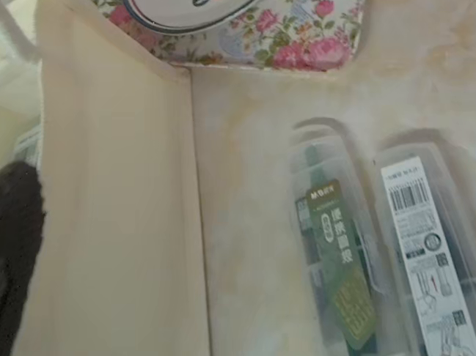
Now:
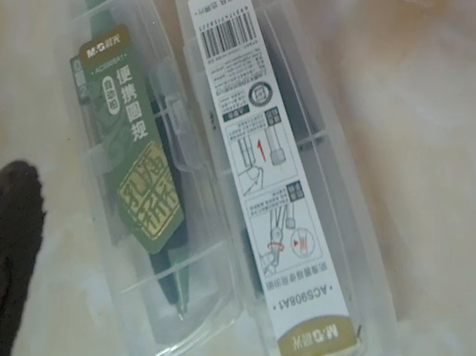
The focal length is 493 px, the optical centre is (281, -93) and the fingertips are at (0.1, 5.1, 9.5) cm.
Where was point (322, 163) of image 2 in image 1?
out of view
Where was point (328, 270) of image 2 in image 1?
out of view
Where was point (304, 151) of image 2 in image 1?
[465, 290]
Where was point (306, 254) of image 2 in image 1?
out of view
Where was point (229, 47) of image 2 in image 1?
[410, 205]
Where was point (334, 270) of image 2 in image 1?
out of view
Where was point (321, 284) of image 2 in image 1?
out of view
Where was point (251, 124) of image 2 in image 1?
[426, 263]
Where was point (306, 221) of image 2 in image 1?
[468, 342]
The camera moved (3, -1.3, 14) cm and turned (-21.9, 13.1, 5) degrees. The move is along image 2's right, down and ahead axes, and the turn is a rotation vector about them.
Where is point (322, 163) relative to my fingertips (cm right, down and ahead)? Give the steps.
Match in image 1: out of view, so can't triangulate
Depth by eye ≈ 17.0 cm
Right of the camera ≈ 1.4 cm
Down from the camera ≈ 8.3 cm
Offset = (right, down, depth) - fingertips = (1.4, 8.3, 17.0) - (0.1, 5.1, 9.5) = (1.3, 3.2, 7.5) cm
Would the fingertips close on that exact spot? no
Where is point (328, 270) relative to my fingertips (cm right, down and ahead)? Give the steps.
Match in image 1: out of view, so can't triangulate
Depth by eye ≈ 15.5 cm
Right of the camera ≈ 1.5 cm
Down from the camera ≈ 10.7 cm
Offset = (right, down, depth) - fingertips = (1.5, 10.7, 15.5) - (0.1, 5.1, 9.5) = (1.4, 5.6, 6.0) cm
Would the fingertips close on that exact spot? no
